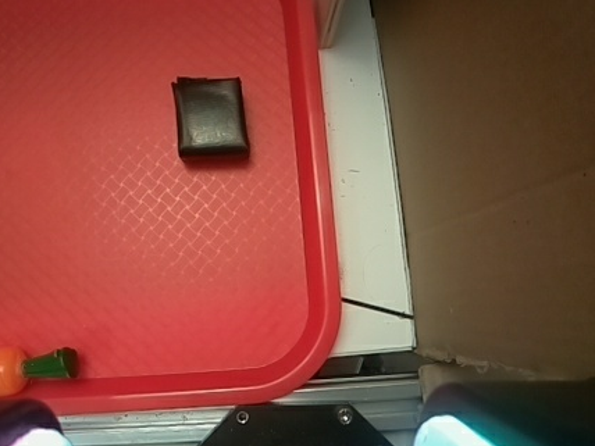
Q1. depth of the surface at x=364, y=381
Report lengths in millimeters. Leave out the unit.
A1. 304

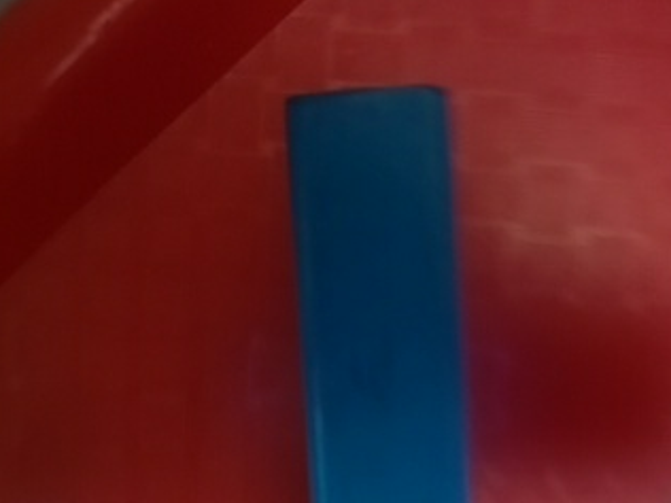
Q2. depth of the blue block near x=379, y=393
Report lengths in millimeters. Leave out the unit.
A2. 107

